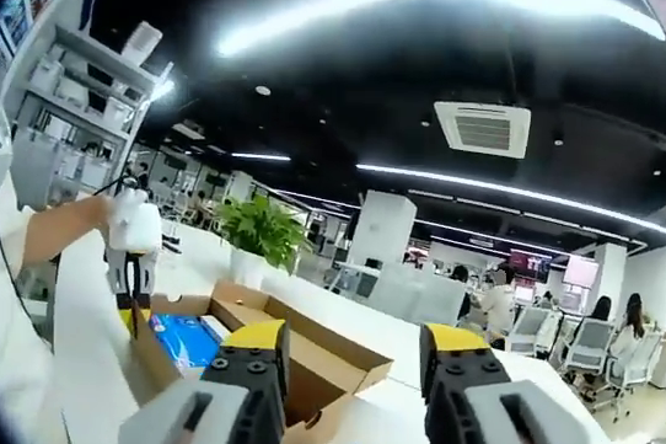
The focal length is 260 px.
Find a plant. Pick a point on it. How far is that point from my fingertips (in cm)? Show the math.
Where the fingertips would meet: pixel (368, 315), depth: about 12.8 cm
Plant: pixel (256, 226), depth: about 83.4 cm
Forward = object depth - fingertip depth = 83.4 - 12.8 = 70.6 cm
Right of the fingertips: about -31.6 cm
Down from the fingertips: about 0.1 cm
Total distance = sqrt(forward^2 + right^2 + down^2) = sqrt(70.6^2 + (-31.6)^2 + 0.1^2) = 77.3 cm
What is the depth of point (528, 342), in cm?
175.1
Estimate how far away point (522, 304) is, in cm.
204.1
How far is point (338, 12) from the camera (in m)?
1.715
